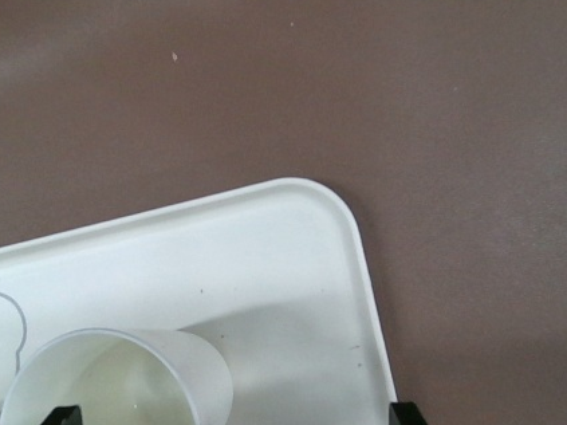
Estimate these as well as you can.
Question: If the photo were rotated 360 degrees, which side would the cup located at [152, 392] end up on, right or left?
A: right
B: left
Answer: B

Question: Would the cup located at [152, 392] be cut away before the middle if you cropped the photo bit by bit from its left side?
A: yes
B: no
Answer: A

